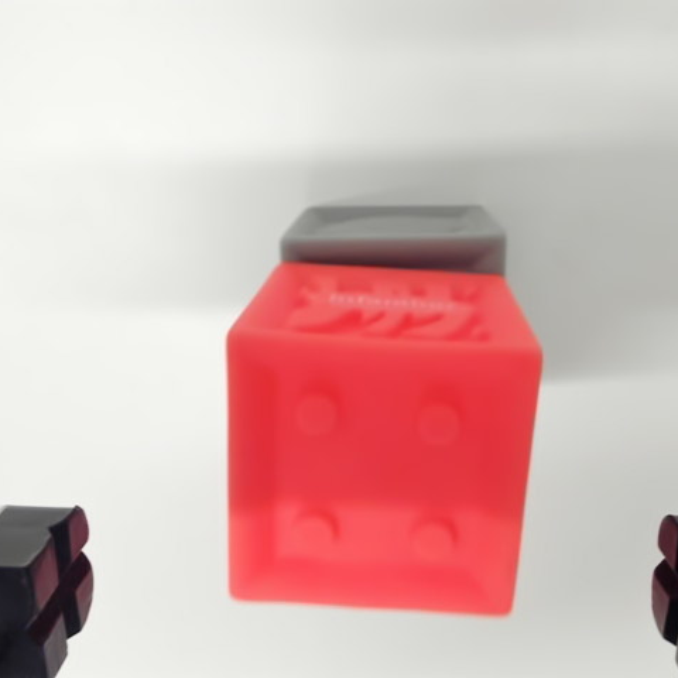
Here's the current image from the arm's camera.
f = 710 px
Quick one: the red soft cube at x=383, y=384 or the grey cube at x=418, y=236, which is farther out from the camera? Answer in JSON.

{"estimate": "grey cube"}

Exceeds 100 mm in width: the red soft cube at x=383, y=384? Answer in JSON.

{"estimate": false}

